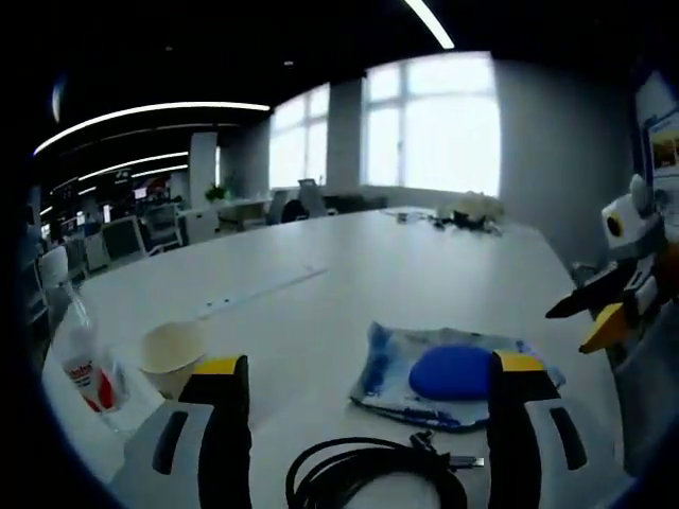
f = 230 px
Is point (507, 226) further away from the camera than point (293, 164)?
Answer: no
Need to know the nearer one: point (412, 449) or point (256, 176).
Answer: point (412, 449)
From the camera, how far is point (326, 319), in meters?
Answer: 0.31 meters
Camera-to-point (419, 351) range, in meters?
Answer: 0.23 meters
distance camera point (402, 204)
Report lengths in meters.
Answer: 2.56 meters
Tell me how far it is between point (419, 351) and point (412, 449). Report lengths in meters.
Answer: 0.12 meters
